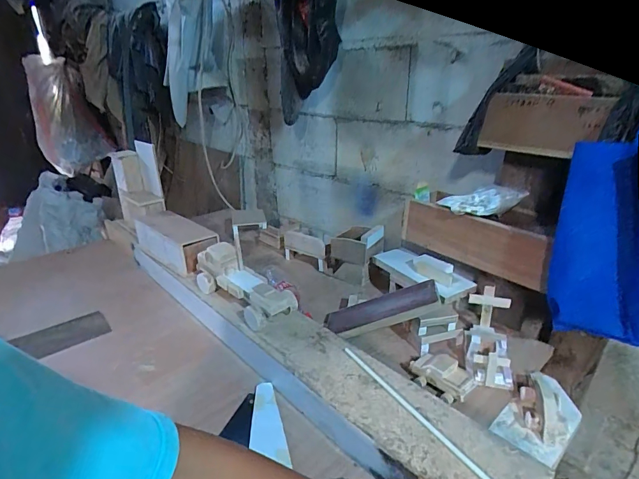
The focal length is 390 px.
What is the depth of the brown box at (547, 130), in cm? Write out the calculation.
Edge pixels: (483, 123), (601, 129)
Physical span ≈ 21.6 cm
Span in the image = √((601 − 483)² + (129 − 123)²) = 118 px
Distance = focal length × physical span / span in the image = 390 × 21.6 / 118 = 71.4 cm
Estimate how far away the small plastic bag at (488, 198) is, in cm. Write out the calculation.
Edge pixels: (436, 203), (528, 194)
Physical span ≈ 18.8 cm
Span in the image = √((528 − 436)² + (203 − 194)²) = 92 px
Distance = focal length × physical span / span in the image = 390 × 18.8 / 92 = 79.7 cm
